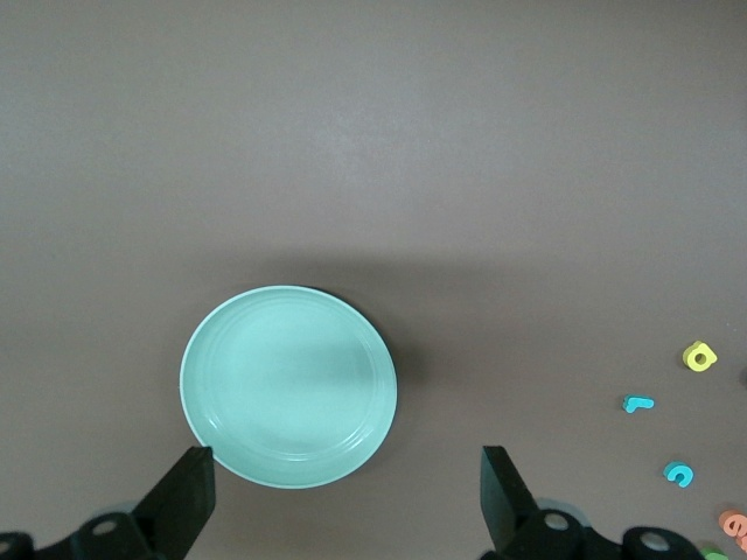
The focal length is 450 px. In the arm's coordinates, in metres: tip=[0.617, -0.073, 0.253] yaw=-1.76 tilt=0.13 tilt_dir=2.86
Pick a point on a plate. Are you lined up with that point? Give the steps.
Plate: at (288, 379)
Going straight down, the gripper lands at: (369, 291)
Error right in the image ≈ -0.079 m
Error up in the image ≈ -0.084 m
Image right, in the arm's axes = (cos(yaw), sin(yaw)) = (cos(-1.76), sin(-1.76)) = (-0.188, -0.982)
Image up, in the arm's axes = (-sin(yaw), cos(yaw)) = (0.982, -0.188)
Move = error right × image right + error up × image up = -0.079 × (-0.188, -0.982) + (-0.084) × (0.982, -0.188) = (-0.068, 0.093) m
Target = tip + move = (0.617, -0.073) + (-0.068, 0.093) = (0.549, 0.020) m
Length of the move = √((-0.068)² + 0.093²) = 0.115 m
Lined up (within 0.02 m)? 0.115 ≥ 0.02, so no
